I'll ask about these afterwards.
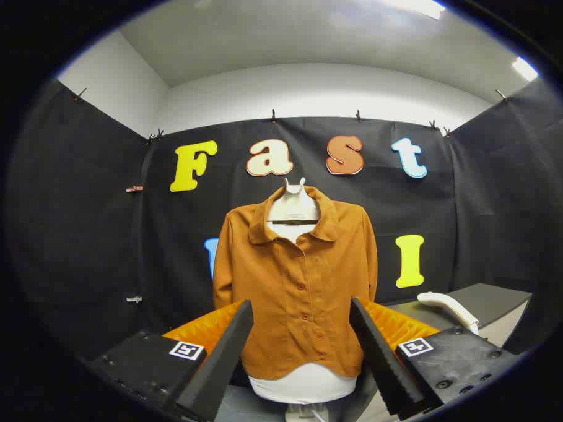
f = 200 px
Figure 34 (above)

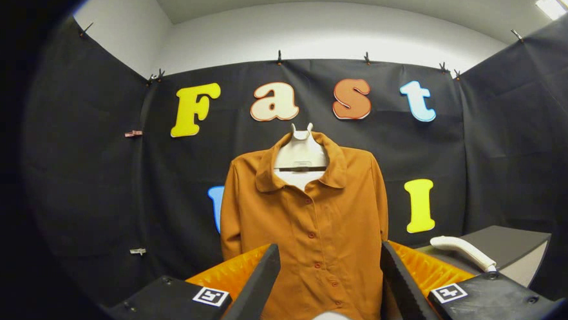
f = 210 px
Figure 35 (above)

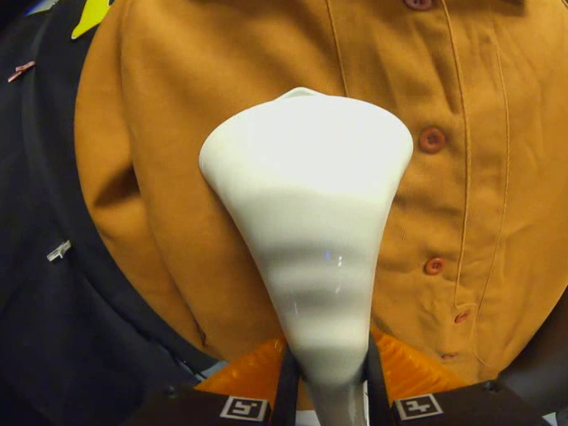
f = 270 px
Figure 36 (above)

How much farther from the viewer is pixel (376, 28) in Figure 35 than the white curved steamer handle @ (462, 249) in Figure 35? About 925 mm.
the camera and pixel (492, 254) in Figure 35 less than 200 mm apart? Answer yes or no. No.
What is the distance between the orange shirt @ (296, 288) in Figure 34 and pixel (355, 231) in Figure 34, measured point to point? About 225 mm.
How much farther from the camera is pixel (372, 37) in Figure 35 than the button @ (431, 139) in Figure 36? 1143 mm.
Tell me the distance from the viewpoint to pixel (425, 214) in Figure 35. About 884 mm.
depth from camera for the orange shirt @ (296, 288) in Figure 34 About 461 mm.
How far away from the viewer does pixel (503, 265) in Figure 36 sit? About 148 mm.
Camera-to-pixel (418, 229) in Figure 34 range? About 904 mm.
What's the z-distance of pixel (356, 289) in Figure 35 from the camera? About 408 mm.
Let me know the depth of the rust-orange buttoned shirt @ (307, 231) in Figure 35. About 476 mm.
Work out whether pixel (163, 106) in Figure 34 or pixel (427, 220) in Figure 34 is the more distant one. Pixel (163, 106) in Figure 34.
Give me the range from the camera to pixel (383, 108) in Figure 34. About 1231 mm.
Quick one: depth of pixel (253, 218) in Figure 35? About 498 mm.
